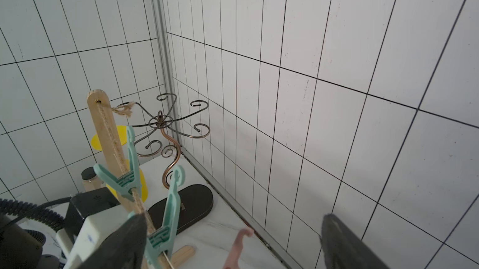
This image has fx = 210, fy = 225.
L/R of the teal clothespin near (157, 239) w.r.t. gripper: left
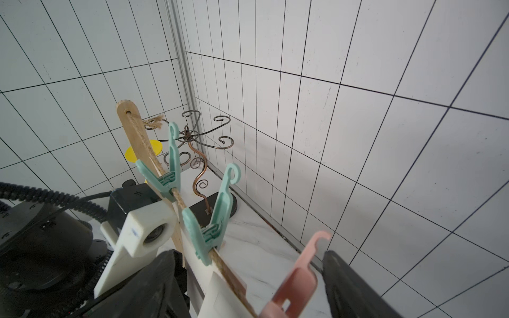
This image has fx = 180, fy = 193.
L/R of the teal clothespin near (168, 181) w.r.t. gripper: left
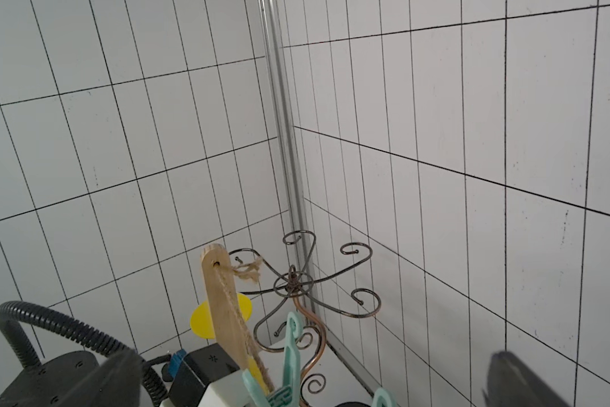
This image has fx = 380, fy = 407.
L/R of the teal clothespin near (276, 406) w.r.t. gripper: left
